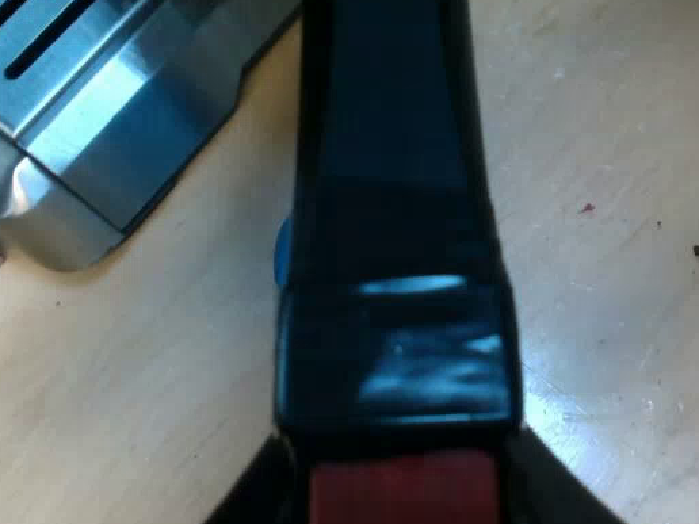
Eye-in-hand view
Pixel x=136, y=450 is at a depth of 26.3 cm.
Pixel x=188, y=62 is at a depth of 25.0 cm.
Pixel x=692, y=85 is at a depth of 29.0 cm.
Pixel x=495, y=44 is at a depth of 29.7 cm.
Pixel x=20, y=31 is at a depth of 24.0 cm.
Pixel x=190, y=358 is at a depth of 27.1 cm.
